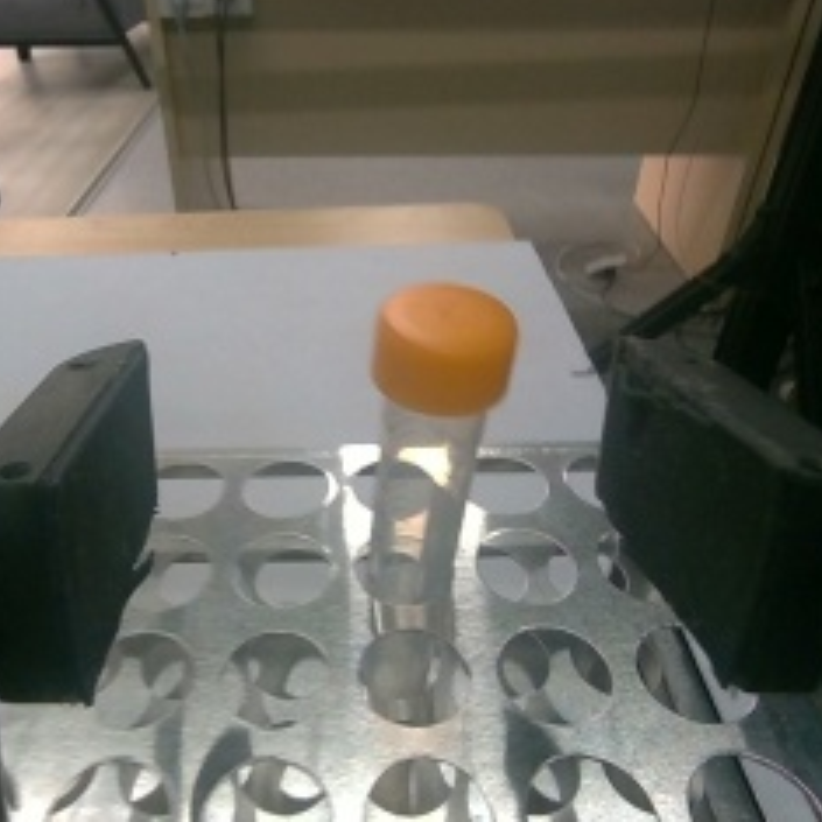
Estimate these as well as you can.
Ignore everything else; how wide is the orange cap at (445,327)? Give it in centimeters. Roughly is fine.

My estimate is 2 centimeters.

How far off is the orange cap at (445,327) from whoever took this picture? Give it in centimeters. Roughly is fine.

Estimated at 11 centimeters.

